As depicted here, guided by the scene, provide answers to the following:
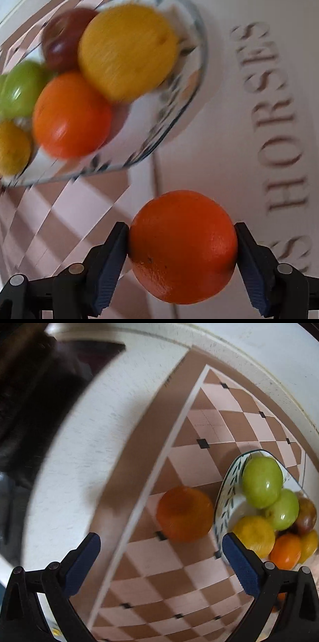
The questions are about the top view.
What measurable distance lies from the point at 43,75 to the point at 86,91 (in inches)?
3.22

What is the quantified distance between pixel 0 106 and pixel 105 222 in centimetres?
16.2

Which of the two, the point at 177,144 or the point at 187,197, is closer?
the point at 187,197

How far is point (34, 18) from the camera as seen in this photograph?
0.889ft

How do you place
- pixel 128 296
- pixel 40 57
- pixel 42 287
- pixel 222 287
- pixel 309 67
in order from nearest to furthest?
pixel 42 287 → pixel 222 287 → pixel 309 67 → pixel 128 296 → pixel 40 57

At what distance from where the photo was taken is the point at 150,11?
0.099 metres

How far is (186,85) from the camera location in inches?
4.92

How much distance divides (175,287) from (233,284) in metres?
0.064

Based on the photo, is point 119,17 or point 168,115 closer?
point 119,17

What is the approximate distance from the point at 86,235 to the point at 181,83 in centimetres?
14.9

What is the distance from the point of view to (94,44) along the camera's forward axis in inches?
4.06

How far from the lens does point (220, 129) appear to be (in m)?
0.137

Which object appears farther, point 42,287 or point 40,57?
point 40,57

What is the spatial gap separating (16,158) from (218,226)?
191mm

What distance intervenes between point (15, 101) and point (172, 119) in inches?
6.00

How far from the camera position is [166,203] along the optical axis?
0.103 m

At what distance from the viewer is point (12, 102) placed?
6.46 inches

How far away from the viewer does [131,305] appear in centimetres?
15.6

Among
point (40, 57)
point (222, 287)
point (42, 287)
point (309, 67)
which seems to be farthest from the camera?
point (40, 57)

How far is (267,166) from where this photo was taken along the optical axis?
0.405ft

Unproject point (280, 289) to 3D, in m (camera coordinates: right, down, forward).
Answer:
(0.044, 0.048, 0.059)

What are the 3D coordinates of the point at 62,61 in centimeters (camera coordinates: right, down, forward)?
(-7.2, -7.2, 13.4)

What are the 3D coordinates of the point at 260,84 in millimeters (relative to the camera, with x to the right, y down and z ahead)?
(67, -52, 128)
